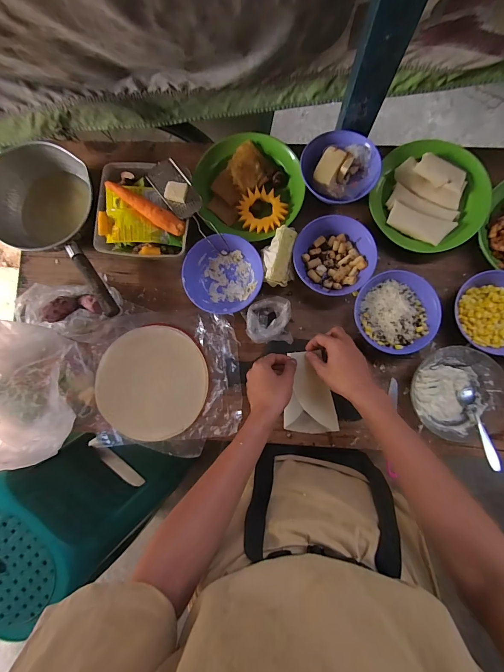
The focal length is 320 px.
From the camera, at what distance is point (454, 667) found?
207mm

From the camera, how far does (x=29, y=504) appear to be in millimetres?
728

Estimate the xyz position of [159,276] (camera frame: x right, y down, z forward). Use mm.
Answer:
(-188, -120, 644)

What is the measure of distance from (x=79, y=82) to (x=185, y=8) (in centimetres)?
37.2

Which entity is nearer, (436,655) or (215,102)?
(436,655)

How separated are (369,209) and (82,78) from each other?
77.6 centimetres

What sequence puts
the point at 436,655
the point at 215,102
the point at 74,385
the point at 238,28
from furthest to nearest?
the point at 215,102
the point at 238,28
the point at 74,385
the point at 436,655

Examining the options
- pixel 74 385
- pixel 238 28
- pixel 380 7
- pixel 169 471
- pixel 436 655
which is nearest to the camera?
pixel 436 655

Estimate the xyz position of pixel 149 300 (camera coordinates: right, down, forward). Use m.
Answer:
(-0.208, -0.072, 0.647)

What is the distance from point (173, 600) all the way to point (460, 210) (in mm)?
781

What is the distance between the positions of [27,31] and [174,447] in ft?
2.836

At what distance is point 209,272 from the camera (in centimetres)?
64.1

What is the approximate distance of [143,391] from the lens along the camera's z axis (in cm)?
61.7

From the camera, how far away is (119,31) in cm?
63.3

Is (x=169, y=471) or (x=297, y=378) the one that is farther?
(x=169, y=471)

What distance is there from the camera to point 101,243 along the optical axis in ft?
1.961

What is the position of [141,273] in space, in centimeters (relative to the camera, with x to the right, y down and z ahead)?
(-22.7, -12.8, 65.4)

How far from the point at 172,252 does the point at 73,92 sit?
593 millimetres

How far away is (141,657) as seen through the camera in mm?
244

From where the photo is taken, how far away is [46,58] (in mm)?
694

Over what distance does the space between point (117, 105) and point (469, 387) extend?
1053 mm

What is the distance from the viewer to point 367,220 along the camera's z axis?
63.2 cm

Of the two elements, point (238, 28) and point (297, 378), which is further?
point (238, 28)
